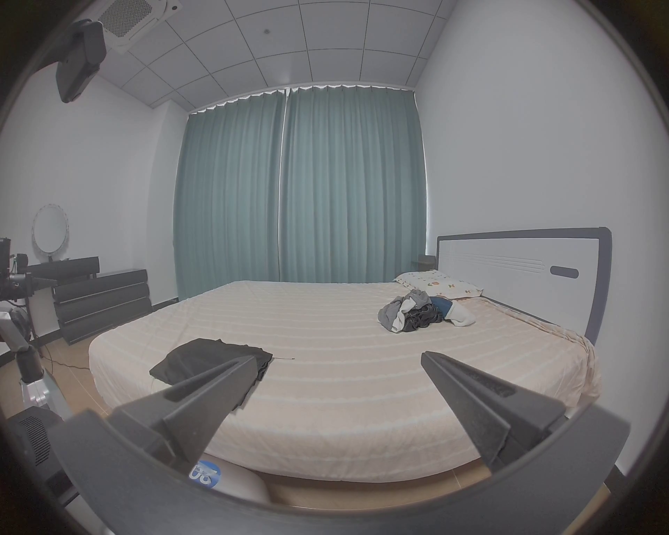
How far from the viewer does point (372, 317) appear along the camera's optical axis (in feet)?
2.774

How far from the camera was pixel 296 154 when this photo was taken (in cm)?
185.2

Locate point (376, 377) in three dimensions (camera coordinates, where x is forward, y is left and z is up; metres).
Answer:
(0.427, -0.112, -0.288)

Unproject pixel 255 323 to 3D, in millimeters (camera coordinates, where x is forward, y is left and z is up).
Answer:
(752, 352, -245)

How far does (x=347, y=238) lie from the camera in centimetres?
197.4

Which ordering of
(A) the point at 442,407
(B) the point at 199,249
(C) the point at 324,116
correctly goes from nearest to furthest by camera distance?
(A) the point at 442,407, (C) the point at 324,116, (B) the point at 199,249

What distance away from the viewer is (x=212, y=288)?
210.3 centimetres

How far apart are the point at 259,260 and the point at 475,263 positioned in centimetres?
210.9

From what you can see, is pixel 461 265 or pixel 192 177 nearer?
pixel 461 265

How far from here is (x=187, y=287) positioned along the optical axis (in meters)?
2.096

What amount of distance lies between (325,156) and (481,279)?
6.302 feet

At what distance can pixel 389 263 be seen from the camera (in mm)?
2010

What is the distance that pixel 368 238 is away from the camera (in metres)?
1.970

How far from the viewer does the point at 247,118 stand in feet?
5.878

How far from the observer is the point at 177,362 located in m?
0.383

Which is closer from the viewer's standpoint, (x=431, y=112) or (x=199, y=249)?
(x=431, y=112)

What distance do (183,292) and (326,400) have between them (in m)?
2.752

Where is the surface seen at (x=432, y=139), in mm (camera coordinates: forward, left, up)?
(1541, -1057, 1382)

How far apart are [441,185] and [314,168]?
1.360 meters

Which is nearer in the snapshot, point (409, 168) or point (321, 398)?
point (321, 398)

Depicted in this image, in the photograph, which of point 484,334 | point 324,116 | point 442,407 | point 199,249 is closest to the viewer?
point 442,407

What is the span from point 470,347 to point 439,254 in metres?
1.262

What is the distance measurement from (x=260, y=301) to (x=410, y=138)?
2343mm
